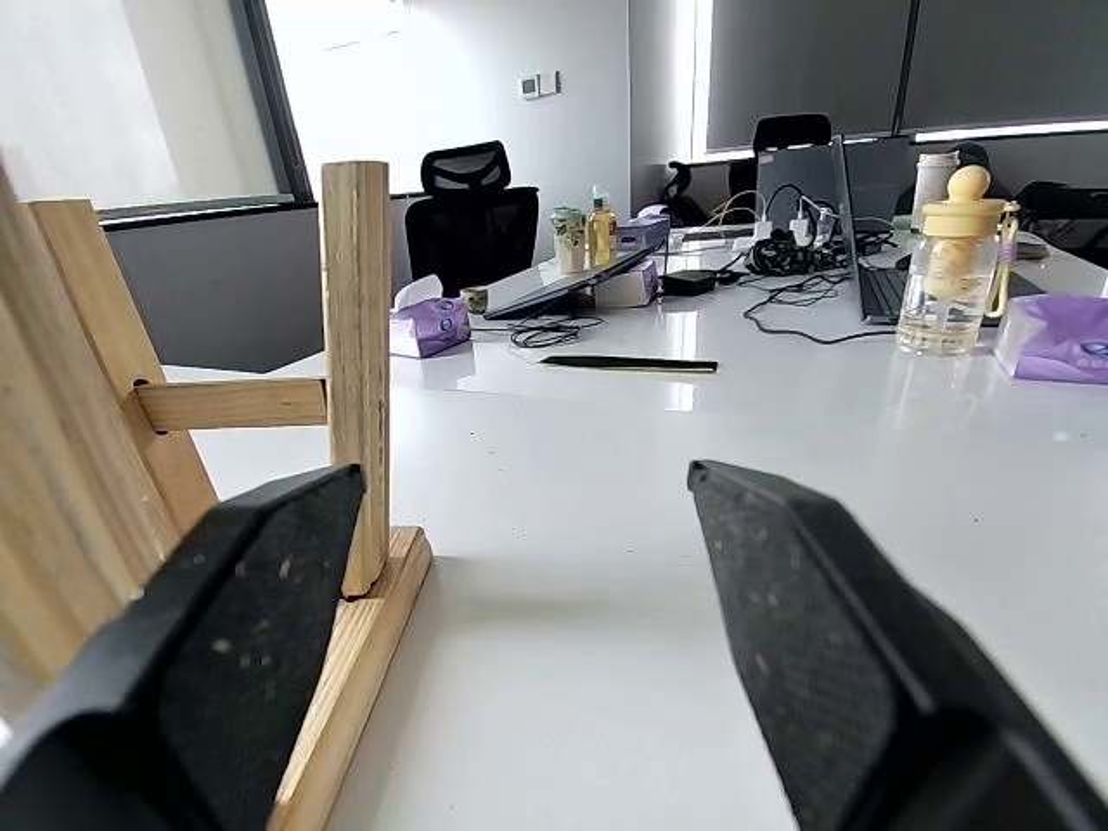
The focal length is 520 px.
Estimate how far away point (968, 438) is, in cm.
42.0
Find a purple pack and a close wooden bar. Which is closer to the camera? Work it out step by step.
Purple pack: pixel (1051, 338), depth ≈ 48.9 cm
Close wooden bar: pixel (352, 229), depth ≈ 21.5 cm
Depths: 21.5 < 48.9
Closer: close wooden bar
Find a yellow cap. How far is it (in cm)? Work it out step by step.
Location: (966, 215)
Edges: (964, 168), (964, 238)
Size in pixels = 238 - 168 = 70 px
True size ≈ 6.8 cm
Depth = focal length * true size / size in pixels = 520 * 6.8 / 70 = 50.5 cm
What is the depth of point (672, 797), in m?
0.202
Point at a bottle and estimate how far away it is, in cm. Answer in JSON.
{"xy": [601, 224], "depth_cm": 118.5}
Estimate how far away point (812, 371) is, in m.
0.578
